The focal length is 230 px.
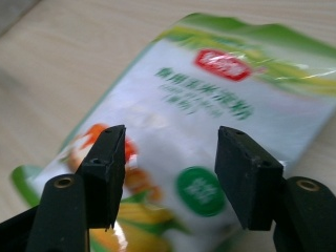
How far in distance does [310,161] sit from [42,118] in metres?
0.217

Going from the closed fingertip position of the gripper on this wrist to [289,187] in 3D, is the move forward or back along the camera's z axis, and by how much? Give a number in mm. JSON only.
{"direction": "back", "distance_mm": 46}

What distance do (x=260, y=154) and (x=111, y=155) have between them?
0.048m

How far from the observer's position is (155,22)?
23.4 cm

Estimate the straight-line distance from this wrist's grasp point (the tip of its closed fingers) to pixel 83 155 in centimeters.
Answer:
4.4

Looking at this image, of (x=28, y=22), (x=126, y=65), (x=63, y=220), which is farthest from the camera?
(x=28, y=22)

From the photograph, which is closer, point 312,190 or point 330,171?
point 312,190

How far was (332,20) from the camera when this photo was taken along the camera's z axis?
7.10 inches

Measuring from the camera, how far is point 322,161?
13.6cm

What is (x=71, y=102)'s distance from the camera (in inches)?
8.30

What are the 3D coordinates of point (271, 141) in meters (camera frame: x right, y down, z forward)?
(0.058, 0.009, 0.135)

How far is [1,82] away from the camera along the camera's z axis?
25.8 cm

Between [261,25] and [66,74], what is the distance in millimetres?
187

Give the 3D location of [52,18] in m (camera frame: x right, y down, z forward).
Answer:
(-0.158, -0.147, 0.297)

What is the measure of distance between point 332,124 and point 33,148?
22.6 cm

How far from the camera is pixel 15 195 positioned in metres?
0.176

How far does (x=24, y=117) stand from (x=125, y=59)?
11.7 cm

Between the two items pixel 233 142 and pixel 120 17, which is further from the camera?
pixel 120 17

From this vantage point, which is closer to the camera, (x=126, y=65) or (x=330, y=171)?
(x=330, y=171)

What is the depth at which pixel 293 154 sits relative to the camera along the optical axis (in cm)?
13.4

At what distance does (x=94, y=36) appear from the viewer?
25.1 centimetres

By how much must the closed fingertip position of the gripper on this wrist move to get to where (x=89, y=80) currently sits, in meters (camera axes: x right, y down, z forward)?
(-0.076, -0.051, 0.106)

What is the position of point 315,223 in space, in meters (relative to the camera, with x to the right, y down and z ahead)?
(0.033, 0.022, 0.054)

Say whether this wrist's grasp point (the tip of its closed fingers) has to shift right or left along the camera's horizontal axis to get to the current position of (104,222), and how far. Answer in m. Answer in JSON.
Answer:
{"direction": "left", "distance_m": 0.019}

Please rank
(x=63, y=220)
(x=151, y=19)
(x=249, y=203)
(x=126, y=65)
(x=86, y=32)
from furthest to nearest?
(x=86, y=32), (x=151, y=19), (x=126, y=65), (x=249, y=203), (x=63, y=220)

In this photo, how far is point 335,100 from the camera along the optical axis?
0.460 feet
